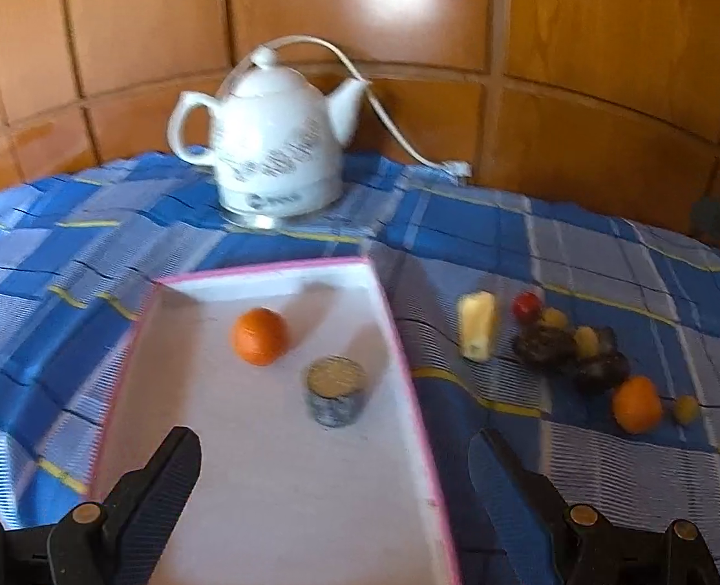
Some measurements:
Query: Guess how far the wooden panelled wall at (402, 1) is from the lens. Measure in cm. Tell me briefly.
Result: Approximately 42.0 cm.
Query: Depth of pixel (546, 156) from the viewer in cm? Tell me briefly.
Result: Somewhere near 50.1 cm.
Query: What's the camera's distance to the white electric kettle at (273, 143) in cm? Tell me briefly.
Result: Roughly 37.9 cm from the viewpoint.
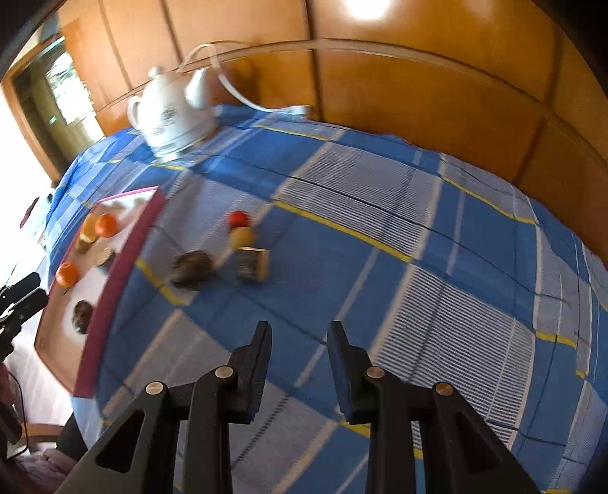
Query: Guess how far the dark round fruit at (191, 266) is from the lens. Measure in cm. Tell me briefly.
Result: Approximately 19.9 cm.
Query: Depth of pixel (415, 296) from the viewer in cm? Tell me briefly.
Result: Somewhere near 18.9 cm.
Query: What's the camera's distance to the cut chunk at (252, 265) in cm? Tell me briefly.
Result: Roughly 19.2 cm from the viewpoint.
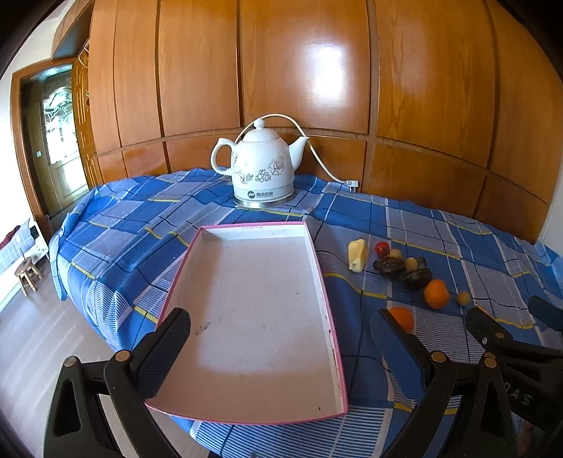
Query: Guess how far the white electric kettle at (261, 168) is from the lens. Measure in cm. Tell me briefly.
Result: Approximately 43.1 cm.
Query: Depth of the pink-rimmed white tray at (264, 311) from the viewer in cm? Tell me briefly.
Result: Somewhere near 25.1 cm.
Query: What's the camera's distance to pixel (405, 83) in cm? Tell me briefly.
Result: Roughly 35.9 cm from the viewpoint.
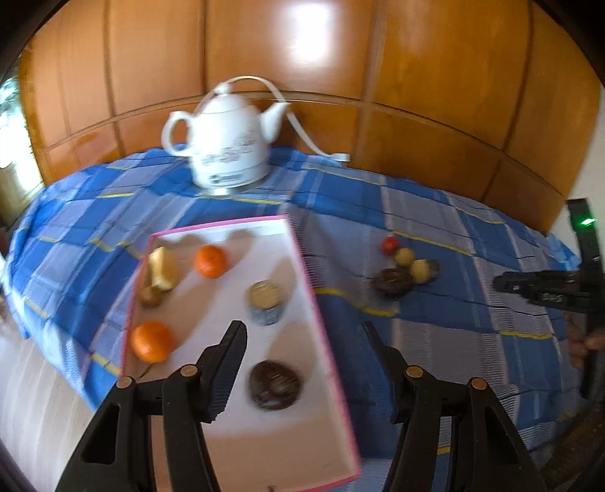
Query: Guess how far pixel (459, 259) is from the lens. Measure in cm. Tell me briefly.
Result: Approximately 31.9 cm.
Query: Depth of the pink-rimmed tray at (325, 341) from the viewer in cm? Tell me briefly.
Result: Somewhere near 18.6 cm.
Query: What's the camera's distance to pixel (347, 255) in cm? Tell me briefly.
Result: Roughly 29.9 cm from the viewpoint.
